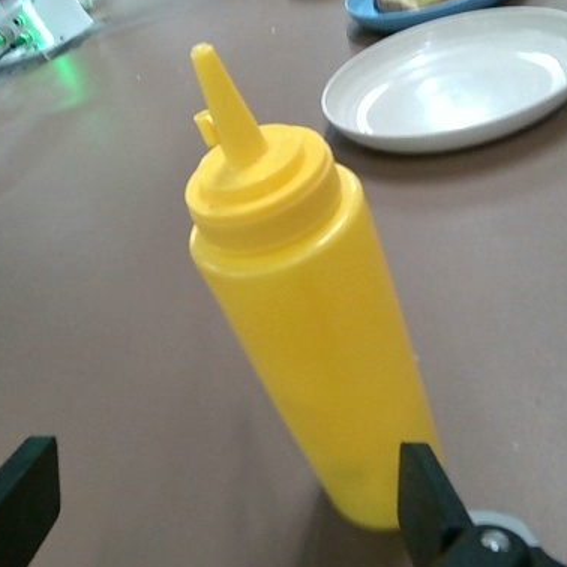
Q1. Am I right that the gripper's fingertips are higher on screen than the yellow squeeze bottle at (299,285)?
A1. no

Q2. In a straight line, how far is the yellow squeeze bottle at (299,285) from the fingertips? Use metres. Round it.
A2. 0.06 m

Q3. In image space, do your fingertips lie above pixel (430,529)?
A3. yes

